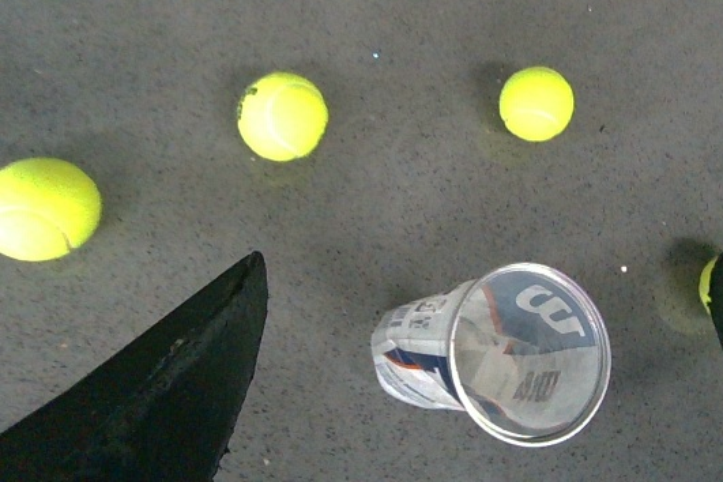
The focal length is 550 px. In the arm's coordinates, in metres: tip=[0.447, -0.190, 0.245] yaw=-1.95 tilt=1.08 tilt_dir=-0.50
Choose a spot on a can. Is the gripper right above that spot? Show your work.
Can: at (527, 386)
Going straight down, the gripper lands at: (332, 427)
Error right in the image ≈ 0.069 m
Error up in the image ≈ 0.005 m
Image right, in the arm's axes = (cos(yaw), sin(yaw)) = (cos(-1.95), sin(-1.95)) = (-0.370, -0.929)
Image up, in the arm's axes = (-sin(yaw), cos(yaw)) = (0.929, -0.370)
Move = error right × image right + error up × image up = 0.069 × (-0.370, -0.929) + 0.005 × (0.929, -0.370) = (-0.021, -0.066) m
New position = tip + move = (0.447, -0.190) + (-0.021, -0.066) = (0.426, -0.256) m
Length of the move = √((-0.021)² + (-0.066)²) = 0.069 m
Lined up (within 0.02 m)? 0.069 ≥ 0.02, so no
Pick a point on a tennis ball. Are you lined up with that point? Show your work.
Tennis ball: at (49, 199)
Going straight down, the gripper lands at: (332, 427)
Error right in the image ≈ -0.192 m
Error up in the image ≈ 0.115 m
Image right, in the arm's axes = (cos(yaw), sin(yaw)) = (cos(-1.95), sin(-1.95)) = (-0.370, -0.929)
Image up, in the arm's axes = (-sin(yaw), cos(yaw)) = (0.929, -0.370)
Move = error right × image right + error up × image up = -0.192 × (-0.370, -0.929) + 0.115 × (0.929, -0.370) = (0.178, 0.136) m
New position = tip + move = (0.447, -0.190) + (0.178, 0.136) = (0.625, -0.054) m
Length of the move = √(0.178² + 0.136²) = 0.224 m
Lined up (within 0.02 m)? 0.224 ≥ 0.02, so no
